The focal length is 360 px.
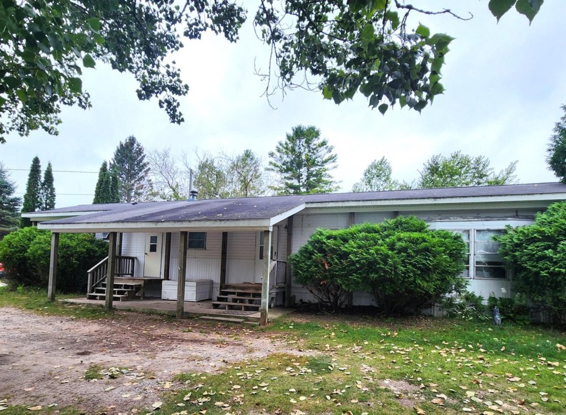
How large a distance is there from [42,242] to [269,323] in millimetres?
9956

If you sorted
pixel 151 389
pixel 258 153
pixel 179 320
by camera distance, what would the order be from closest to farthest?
1. pixel 151 389
2. pixel 179 320
3. pixel 258 153

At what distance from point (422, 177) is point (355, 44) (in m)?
31.0

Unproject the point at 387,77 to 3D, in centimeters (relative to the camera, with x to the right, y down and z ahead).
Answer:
(96, -119, 330)

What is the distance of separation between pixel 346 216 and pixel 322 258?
2010 millimetres

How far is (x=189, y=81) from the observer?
6789 millimetres

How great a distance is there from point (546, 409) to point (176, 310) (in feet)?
24.7

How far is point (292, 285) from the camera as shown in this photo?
10664mm

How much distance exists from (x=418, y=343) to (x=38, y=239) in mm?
13416

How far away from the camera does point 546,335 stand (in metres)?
6.99

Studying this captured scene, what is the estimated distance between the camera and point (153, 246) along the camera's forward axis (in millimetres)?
12898

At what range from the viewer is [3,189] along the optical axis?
100ft

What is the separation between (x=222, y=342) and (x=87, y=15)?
566 cm

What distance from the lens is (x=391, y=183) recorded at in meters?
37.0

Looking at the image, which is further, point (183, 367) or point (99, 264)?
point (99, 264)

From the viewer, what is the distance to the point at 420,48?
3.19 metres

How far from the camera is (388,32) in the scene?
345cm

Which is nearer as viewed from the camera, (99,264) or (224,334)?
(224,334)

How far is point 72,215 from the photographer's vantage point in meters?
15.2

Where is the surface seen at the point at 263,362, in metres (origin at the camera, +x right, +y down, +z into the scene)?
(-0.28, 2.25, 5.28)

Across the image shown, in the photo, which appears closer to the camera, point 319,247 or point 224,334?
point 224,334

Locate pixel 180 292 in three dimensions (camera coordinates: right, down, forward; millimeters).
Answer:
(-2523, 2098, 8938)

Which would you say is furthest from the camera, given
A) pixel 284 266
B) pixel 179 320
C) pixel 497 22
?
pixel 284 266
